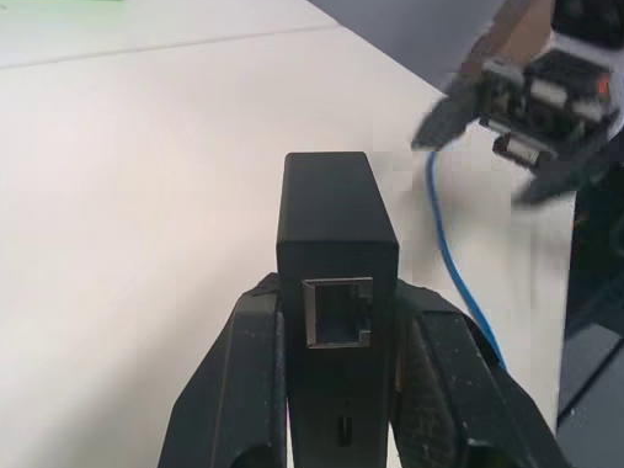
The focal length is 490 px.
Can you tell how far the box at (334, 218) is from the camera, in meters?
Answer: 0.085
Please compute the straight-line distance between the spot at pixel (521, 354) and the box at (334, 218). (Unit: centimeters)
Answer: 27.4
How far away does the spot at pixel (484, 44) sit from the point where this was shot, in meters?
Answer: 0.872
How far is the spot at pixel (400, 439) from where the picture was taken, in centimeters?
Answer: 7.9
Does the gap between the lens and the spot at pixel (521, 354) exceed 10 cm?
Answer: Yes.
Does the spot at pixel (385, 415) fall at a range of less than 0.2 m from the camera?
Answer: Yes.
